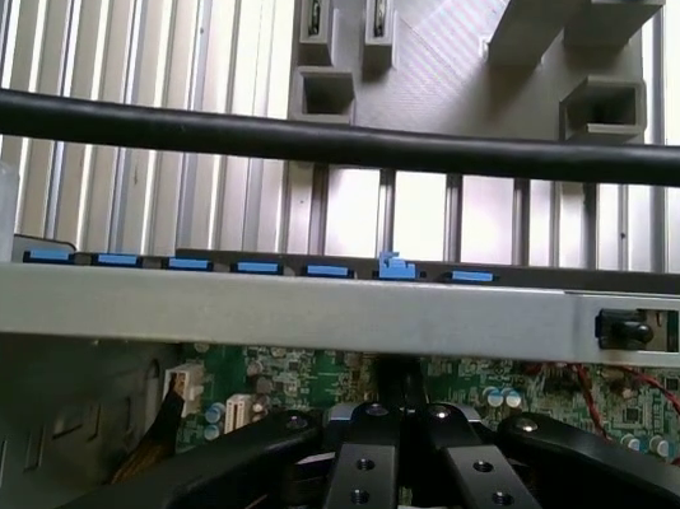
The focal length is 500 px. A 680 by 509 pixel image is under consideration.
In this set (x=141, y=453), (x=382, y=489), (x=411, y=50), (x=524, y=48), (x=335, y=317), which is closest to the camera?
(x=382, y=489)

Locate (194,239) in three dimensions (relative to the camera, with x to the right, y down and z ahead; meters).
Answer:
(-0.085, -0.009, 0.296)

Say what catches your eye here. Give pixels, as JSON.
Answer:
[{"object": "black cable", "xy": [361, 145]}]

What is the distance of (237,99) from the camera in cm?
30.1

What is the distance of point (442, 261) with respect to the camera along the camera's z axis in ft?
0.905

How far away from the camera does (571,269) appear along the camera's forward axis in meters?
0.268

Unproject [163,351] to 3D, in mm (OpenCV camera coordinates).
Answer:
(-92, 51, 267)

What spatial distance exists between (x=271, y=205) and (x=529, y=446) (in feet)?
0.727

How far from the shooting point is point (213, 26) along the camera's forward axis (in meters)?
0.306

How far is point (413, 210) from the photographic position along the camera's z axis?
293 mm

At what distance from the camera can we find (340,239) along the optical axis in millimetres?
293

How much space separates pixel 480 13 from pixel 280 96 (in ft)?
0.424

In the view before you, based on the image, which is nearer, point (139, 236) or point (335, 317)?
point (335, 317)

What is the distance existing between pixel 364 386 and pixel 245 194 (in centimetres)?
13.0

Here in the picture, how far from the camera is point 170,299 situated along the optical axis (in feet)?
0.391

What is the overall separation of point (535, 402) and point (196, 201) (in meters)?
0.220

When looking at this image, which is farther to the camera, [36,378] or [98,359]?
[98,359]

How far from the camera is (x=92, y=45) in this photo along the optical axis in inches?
12.18
